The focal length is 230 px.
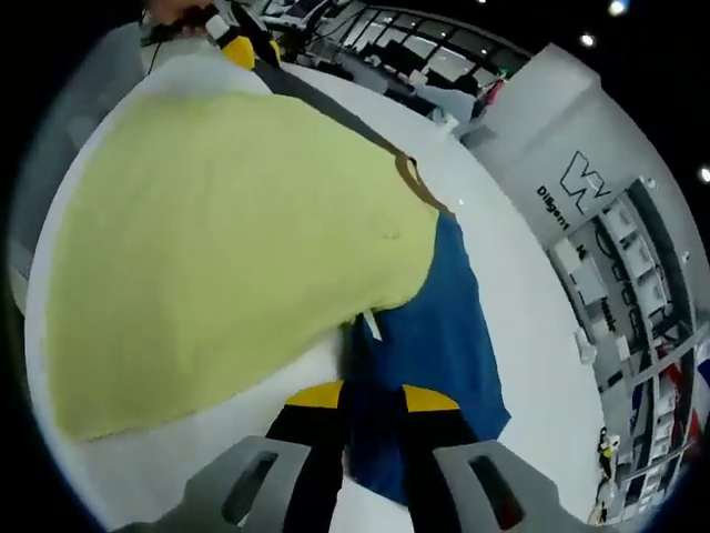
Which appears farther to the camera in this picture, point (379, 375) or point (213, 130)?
point (213, 130)

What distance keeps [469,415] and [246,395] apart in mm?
161

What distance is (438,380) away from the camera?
0.521ft

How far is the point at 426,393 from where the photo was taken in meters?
0.099

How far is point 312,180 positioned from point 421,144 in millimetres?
385

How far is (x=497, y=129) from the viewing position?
73.53 inches

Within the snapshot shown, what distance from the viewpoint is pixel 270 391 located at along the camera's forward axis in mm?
103

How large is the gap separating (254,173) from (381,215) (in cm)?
12.6

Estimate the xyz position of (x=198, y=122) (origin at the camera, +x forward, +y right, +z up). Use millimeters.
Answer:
(162, -185, 169)

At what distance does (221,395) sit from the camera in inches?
3.47

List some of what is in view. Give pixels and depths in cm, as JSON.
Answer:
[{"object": "blue sleeve", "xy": [427, 366], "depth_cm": 16.0}, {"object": "small white tag", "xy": [372, 324], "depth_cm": 15.7}]

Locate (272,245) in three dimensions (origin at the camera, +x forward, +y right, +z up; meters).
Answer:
(0.148, -0.064, 0.021)

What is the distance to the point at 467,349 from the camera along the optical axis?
0.627 ft

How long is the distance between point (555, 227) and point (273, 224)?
2.671 meters

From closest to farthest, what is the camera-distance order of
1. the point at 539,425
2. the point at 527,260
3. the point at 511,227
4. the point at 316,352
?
the point at 316,352
the point at 539,425
the point at 527,260
the point at 511,227

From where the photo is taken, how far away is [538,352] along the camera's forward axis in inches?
11.46

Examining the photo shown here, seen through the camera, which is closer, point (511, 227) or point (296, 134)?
point (296, 134)

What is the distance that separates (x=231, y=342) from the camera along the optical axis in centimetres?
10.5
